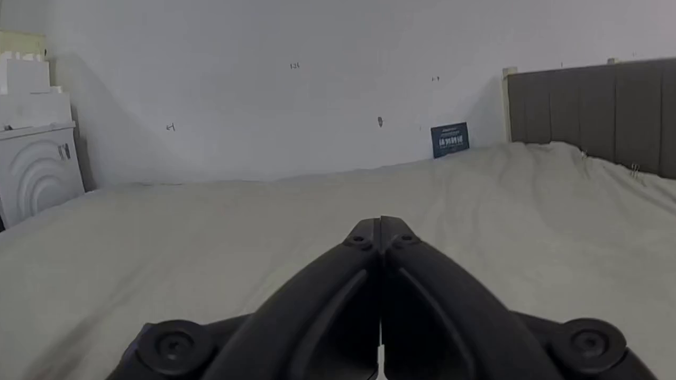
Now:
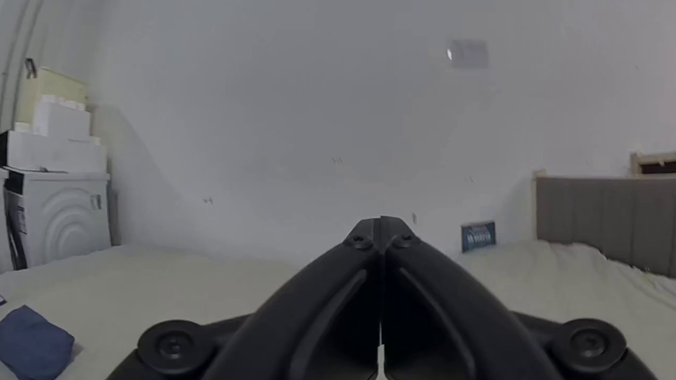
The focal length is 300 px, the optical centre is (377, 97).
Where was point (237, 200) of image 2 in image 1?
[197, 122]
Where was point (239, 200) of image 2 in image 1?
[200, 122]
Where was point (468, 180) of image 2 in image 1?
[435, 79]
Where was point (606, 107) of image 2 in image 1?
[581, 9]
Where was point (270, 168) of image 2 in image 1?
[226, 82]
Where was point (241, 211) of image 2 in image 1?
[203, 133]
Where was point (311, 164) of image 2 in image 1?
[267, 73]
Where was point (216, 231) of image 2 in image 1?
[181, 158]
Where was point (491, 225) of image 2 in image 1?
[462, 127]
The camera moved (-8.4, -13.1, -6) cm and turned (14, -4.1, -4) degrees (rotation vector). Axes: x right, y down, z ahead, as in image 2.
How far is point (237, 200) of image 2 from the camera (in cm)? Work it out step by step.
In image 1: (197, 122)
Lens distortion: too large to triangulate
Depth by eye ≈ 126.3 cm
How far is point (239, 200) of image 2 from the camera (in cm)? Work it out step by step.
In image 1: (200, 122)
Lens distortion: too large to triangulate
Depth by eye ≈ 126.5 cm
